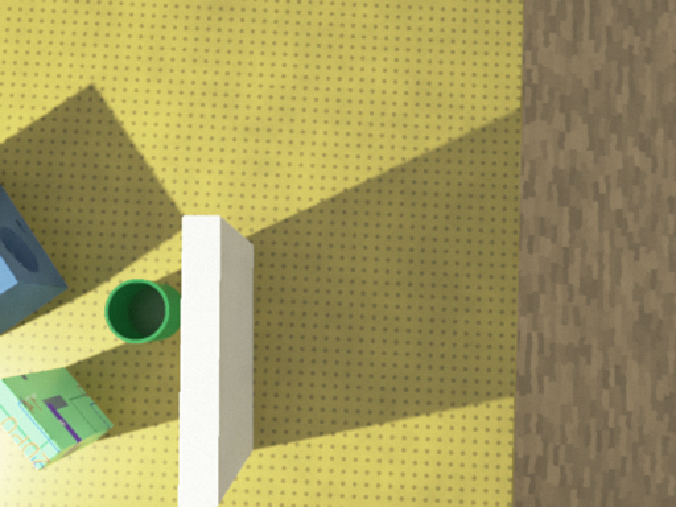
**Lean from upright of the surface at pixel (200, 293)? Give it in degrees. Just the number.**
90

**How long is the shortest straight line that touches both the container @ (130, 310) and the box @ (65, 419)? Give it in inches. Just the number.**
2.3

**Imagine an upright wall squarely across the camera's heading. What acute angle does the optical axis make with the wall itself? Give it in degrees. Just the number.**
6

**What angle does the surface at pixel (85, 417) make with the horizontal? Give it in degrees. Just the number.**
90

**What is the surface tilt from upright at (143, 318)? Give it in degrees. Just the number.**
90

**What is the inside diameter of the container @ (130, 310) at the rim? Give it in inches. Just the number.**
1.6

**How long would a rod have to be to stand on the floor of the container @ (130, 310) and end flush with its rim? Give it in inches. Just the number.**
1.8

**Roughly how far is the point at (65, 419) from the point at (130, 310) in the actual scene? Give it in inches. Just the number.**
3.8

